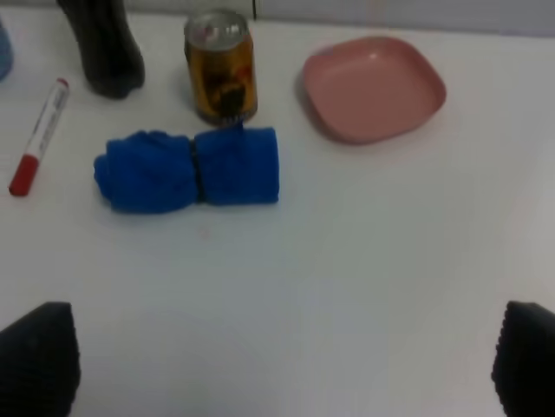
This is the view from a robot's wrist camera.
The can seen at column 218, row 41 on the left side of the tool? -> yes
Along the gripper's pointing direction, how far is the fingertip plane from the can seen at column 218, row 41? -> 0.402 meters
